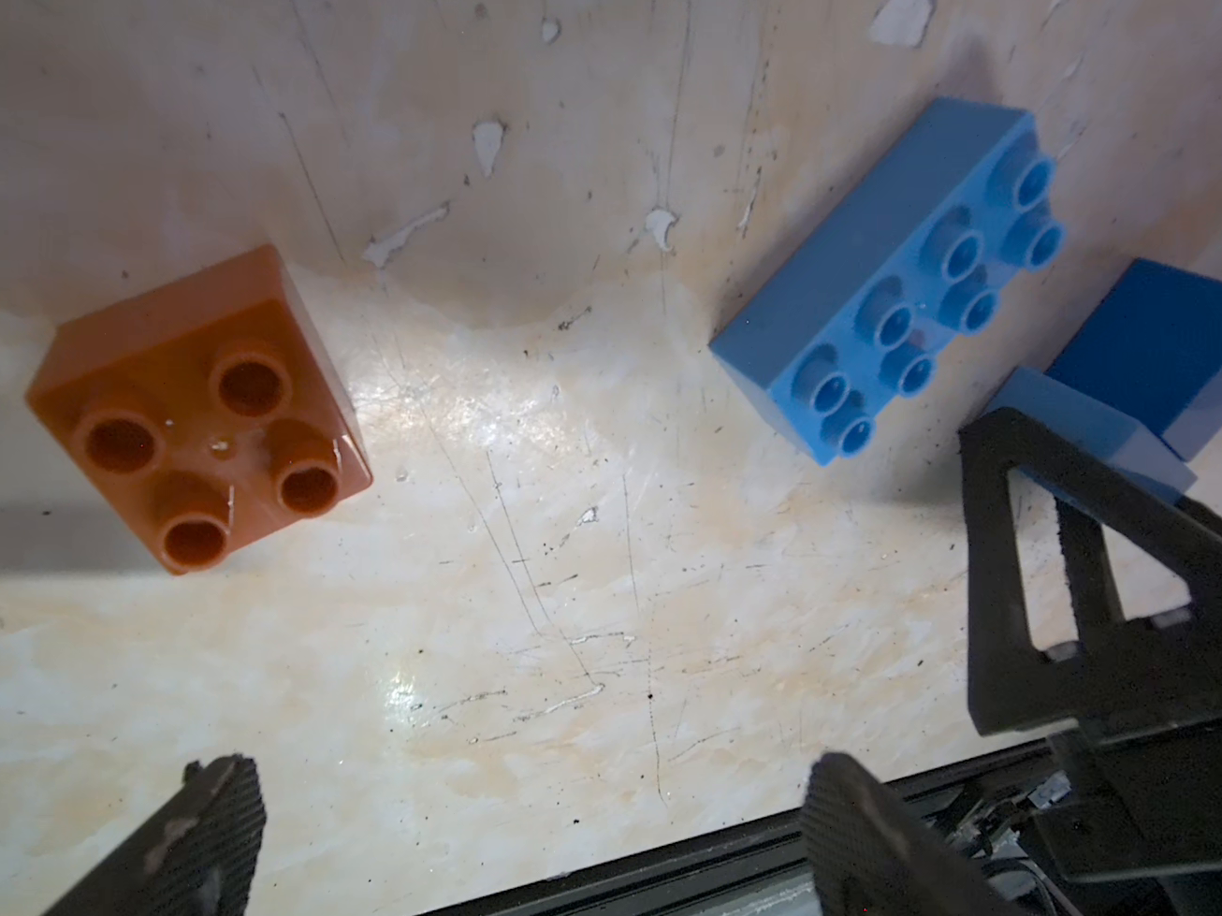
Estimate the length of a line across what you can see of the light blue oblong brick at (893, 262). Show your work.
Physical size: about 3.5 cm
Opposite edges: (834, 208), (971, 334)
Apparent size = sqrt((971 - 834)^2 + (334 - 208)^2) = 186 px
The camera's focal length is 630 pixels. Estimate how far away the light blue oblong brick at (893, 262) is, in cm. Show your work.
Distance = focal length * physical size / apparent size = 630 * 3.5 / 186 = 11.9 cm
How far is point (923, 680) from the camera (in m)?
0.27
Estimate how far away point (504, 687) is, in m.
0.17
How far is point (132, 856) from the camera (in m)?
0.07
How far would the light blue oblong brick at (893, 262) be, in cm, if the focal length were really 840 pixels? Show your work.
Distance = focal length * physical size / apparent size = 840 * 3.5 / 186 = 15.8 cm
